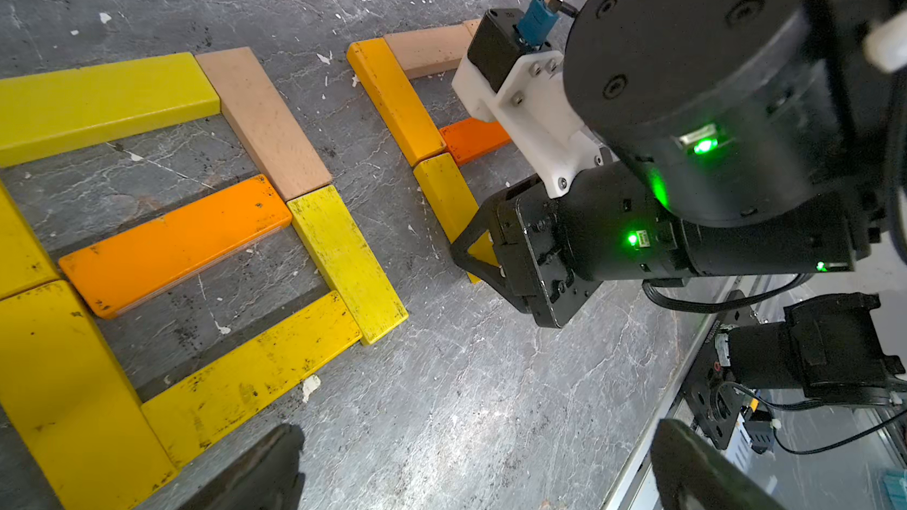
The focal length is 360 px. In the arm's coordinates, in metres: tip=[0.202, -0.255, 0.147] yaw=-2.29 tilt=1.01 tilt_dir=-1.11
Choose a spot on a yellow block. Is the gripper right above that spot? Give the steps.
Yellow block: at (71, 103)
Going straight down, the gripper lands at: (354, 434)
Gap right in the image ~ -0.149 m
Gap up in the image ~ 0.130 m
Image right, in the arm's axes = (cos(yaw), sin(yaw)) = (cos(-2.29), sin(-2.29)) = (-0.659, -0.752)
Image up, in the arm's axes = (-sin(yaw), cos(yaw)) = (0.752, -0.659)
Move = gap right * image right + gap up * image up = -0.149 * (-0.659, -0.752) + 0.130 * (0.752, -0.659) = (0.196, 0.026) m
Target = tip + move = (0.202, -0.255) + (0.196, 0.026) = (0.398, -0.229) m
Distance to move = sqrt(0.196**2 + 0.026**2) = 0.198 m
Lined up (within 0.02 m)? 0.198 >= 0.02, so no
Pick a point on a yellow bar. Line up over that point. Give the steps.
Yellow bar: at (194, 414)
Going straight down, the gripper lands at: (354, 434)
Gap right in the image ~ -0.073 m
Gap up in the image ~ 0.009 m
Image right, in the arm's axes = (cos(yaw), sin(yaw)) = (cos(-2.29), sin(-2.29)) = (-0.659, -0.752)
Image up, in the arm's axes = (-sin(yaw), cos(yaw)) = (0.752, -0.659)
Move = gap right * image right + gap up * image up = -0.073 * (-0.659, -0.752) + 0.009 * (0.752, -0.659) = (0.055, 0.049) m
Target = tip + move = (0.202, -0.255) + (0.055, 0.049) = (0.257, -0.206) m
Distance to move = sqrt(0.055**2 + 0.049**2) = 0.074 m
Already lined up (within 0.02 m)? 0.074 >= 0.02, so no
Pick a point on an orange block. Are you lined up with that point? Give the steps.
Orange block: at (132, 266)
Going straight down, the gripper lands at: (354, 434)
Gap right in the image ~ -0.109 m
Gap up in the image ~ 0.065 m
Image right, in the arm's axes = (cos(yaw), sin(yaw)) = (cos(-2.29), sin(-2.29)) = (-0.659, -0.752)
Image up, in the arm's axes = (-sin(yaw), cos(yaw)) = (0.752, -0.659)
Move = gap right * image right + gap up * image up = -0.109 * (-0.659, -0.752) + 0.065 * (0.752, -0.659) = (0.121, 0.039) m
Target = tip + move = (0.202, -0.255) + (0.121, 0.039) = (0.323, -0.216) m
Distance to move = sqrt(0.121**2 + 0.039**2) = 0.127 m
Lined up (within 0.02 m)? 0.127 >= 0.02, so no
